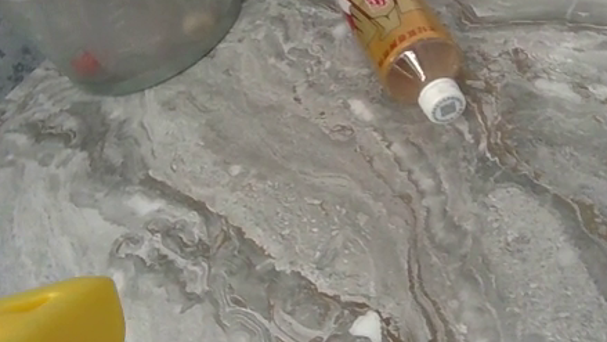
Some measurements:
remaining TCP advance to the white cap (meters)	0.27
the bottle axial distance ahead of gripper (meters)	0.30
the white cap left or right of hand	right
